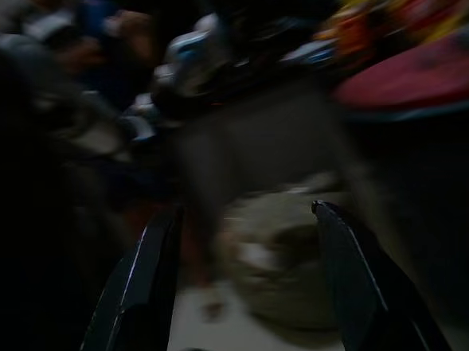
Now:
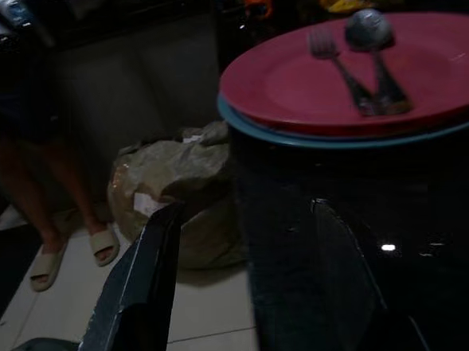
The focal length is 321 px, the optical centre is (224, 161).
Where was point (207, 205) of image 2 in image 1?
[316, 254]
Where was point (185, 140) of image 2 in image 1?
[290, 192]
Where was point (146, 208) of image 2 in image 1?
[258, 258]
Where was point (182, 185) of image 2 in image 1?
[290, 232]
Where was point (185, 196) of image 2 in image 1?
[294, 245]
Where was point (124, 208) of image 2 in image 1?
[234, 259]
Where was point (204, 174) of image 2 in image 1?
[311, 221]
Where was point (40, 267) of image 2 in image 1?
hidden
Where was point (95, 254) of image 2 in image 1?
[205, 310]
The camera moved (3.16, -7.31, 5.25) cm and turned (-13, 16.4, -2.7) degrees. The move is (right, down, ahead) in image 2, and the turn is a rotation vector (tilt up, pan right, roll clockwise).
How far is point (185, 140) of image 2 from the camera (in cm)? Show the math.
In image 1: (290, 192)
Lens distortion: small
Corrected for the turn = (290, 192) rotated by (13, -16.4, 2.7) degrees = (197, 119)
Parallax in y = 119 - 140 = -21 px
Pixels from centre = 119 - 161 = -42 px
Depth = (focal length * move down - pixels from centre * move ahead) / parallax = (321 * (-7.31) - (-42) * 5.25) / (-21) = (-2346.51 - (-220.5)) / (-21) = -2126.01 / (-21) = 101.2 cm
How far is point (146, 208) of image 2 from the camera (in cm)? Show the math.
In image 1: (258, 258)
Lens distortion: small
Corrected for the turn = (258, 258) rotated by (13, -16.4, 2.7) degrees = (163, 182)
Parallax in y = 182 - 208 = -26 px
Pixels from centre = 182 - 161 = 21 px
Depth = (focal length * move down - pixels from centre * move ahead) / parallax = (321 * (-7.31) - 21 * 5.25) / (-26) = (-2346.51 - 110.25) / (-26) = -2456.76 / (-26) = 94.5 cm
